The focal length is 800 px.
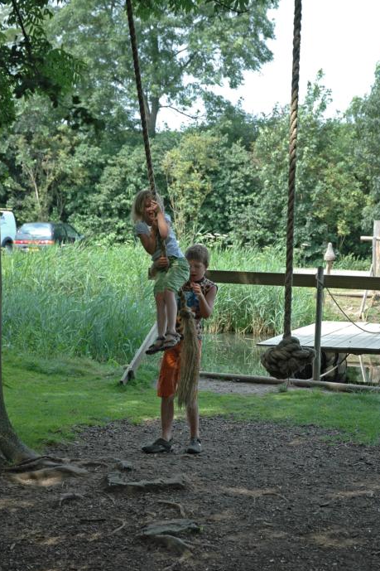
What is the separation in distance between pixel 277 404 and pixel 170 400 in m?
2.25

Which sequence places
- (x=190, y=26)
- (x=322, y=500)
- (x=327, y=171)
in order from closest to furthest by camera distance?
(x=322, y=500), (x=327, y=171), (x=190, y=26)

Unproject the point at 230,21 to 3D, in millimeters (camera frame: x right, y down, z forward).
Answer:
(1443, -9366, 28676)

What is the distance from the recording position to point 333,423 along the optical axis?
6004 millimetres

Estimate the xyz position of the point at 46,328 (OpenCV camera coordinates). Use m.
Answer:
(-1.73, 0.52, 9.69)

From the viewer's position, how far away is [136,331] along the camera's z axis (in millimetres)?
10112

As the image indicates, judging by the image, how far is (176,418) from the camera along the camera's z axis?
20.7 feet

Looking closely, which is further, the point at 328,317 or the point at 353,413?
the point at 328,317

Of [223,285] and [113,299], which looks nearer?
[113,299]

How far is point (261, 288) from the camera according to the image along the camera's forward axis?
46.0ft

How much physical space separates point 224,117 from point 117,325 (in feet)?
64.2

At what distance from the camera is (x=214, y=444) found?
5.32 meters

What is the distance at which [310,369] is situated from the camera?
10.3 metres

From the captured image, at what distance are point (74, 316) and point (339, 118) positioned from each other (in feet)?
61.3

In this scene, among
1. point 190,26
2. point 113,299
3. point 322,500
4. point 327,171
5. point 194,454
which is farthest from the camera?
point 190,26

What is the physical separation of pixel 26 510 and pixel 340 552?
4.84ft

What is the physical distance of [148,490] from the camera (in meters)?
4.06

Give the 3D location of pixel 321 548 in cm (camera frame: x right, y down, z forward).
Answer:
(56, 112, 343)

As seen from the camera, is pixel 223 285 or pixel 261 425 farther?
pixel 223 285

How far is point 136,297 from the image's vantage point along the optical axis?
38.0 feet

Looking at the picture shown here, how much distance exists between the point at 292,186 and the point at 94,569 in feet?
7.40

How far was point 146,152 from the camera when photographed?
4.35m

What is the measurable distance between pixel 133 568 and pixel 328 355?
8495 mm
